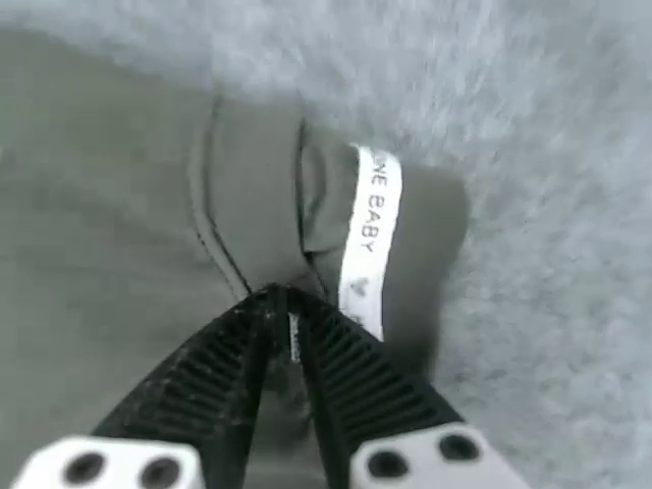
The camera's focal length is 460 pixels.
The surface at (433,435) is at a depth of 7.8 cm.
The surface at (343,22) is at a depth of 11.9 cm.
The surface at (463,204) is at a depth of 12.5 cm.
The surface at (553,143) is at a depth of 13.7 cm.
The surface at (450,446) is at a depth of 7.8 cm.
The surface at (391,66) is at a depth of 12.3 cm.
